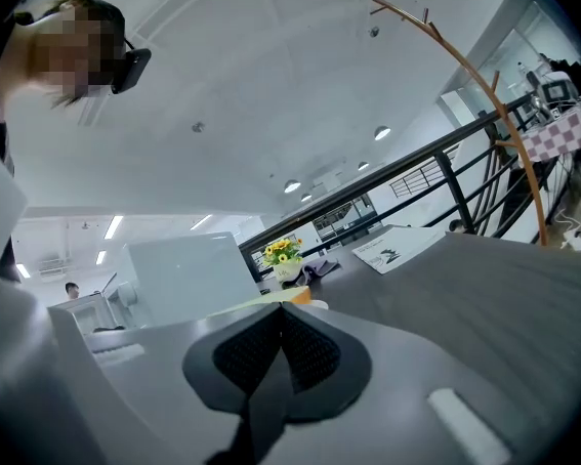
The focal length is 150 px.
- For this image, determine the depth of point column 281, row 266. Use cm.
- roughly 65.1 cm
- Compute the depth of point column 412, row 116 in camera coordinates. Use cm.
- roughly 309.1 cm
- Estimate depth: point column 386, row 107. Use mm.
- roughly 3125 mm
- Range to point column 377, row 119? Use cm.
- roughly 364.6 cm
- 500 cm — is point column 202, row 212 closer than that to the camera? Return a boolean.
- true
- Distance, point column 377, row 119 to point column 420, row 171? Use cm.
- roughly 216.3 cm
